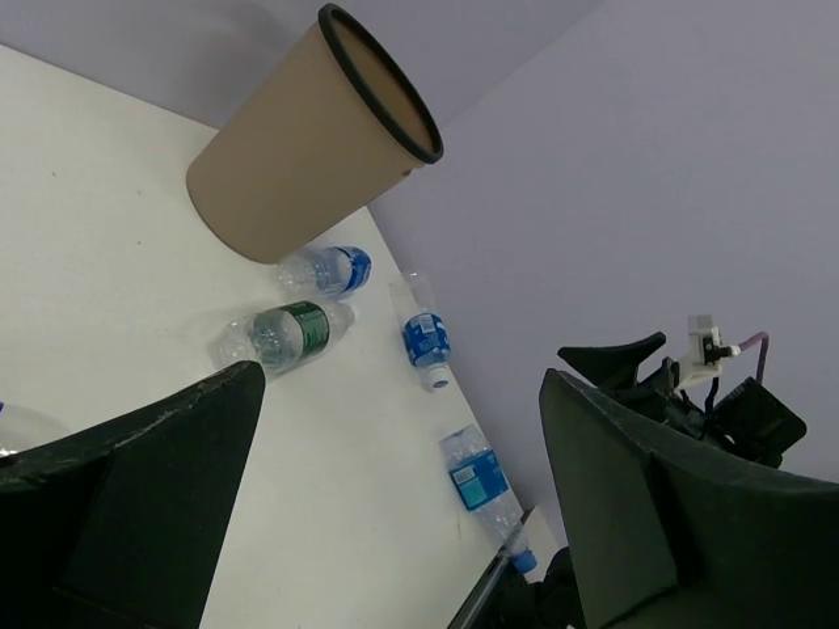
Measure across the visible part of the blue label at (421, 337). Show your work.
Real size ≈ 6.8 cm
Edges: (405, 342), (445, 332)
Apparent size = √((445 − 405)² + (342 − 332)²) = 41 px
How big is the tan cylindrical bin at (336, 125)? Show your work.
Real size ≈ 30.1 cm
Edges: (203, 219), (399, 69)
Apparent size = √((399 − 203)² + (219 − 69)²) = 247 px
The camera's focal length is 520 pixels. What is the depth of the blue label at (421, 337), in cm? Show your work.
Distance = focal length × real size / apparent size = 520 × 6.8 / 41 = 86.2 cm
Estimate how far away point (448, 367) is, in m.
0.99
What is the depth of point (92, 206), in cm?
46.4
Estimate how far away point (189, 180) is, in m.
0.58
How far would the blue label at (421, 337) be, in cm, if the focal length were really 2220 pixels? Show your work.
Distance = focal length × real size / apparent size = 2220 × 6.8 / 41 = 368.2 cm
